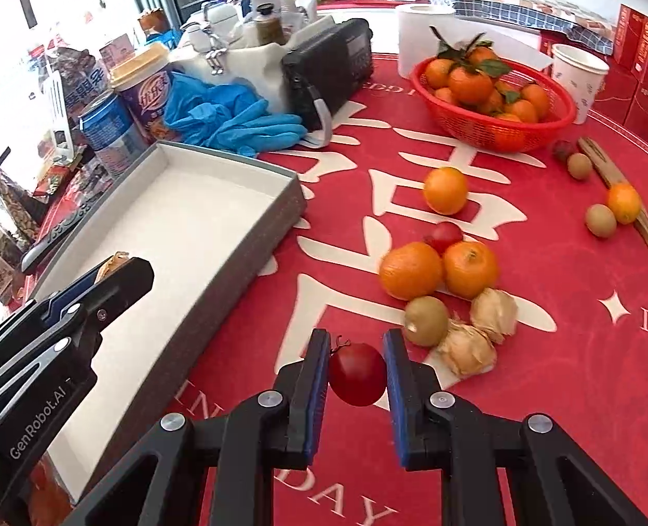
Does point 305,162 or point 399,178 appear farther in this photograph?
point 305,162

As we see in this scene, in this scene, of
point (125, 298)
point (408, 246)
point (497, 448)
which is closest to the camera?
point (497, 448)

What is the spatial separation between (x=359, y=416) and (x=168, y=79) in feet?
1.289

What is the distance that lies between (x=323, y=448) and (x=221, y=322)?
0.341 feet

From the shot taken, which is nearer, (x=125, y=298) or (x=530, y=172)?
(x=125, y=298)

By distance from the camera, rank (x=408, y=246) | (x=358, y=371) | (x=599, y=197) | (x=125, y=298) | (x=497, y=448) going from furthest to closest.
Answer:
(x=599, y=197) → (x=408, y=246) → (x=125, y=298) → (x=358, y=371) → (x=497, y=448)

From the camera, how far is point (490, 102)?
0.246m

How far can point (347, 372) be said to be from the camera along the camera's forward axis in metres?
0.104

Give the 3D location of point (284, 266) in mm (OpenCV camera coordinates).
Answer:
(-28, 2, 225)

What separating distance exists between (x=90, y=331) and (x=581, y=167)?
352 mm

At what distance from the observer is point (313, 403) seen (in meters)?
0.078

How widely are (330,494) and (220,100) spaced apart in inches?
14.36

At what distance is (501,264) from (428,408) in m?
0.156

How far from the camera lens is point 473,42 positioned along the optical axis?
22.2 cm

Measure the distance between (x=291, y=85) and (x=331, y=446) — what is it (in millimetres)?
301

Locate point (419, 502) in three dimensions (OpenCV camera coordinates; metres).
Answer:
(0.045, 0.124, 0.125)

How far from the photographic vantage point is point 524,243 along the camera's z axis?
19.7cm

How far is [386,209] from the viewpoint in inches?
9.35

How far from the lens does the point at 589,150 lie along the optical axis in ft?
0.747

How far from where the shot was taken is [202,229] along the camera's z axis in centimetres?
25.9

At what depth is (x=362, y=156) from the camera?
27.9 centimetres

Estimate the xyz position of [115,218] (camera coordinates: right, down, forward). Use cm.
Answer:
(-23.0, -4.7, 29.5)

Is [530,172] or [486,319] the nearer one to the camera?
[486,319]
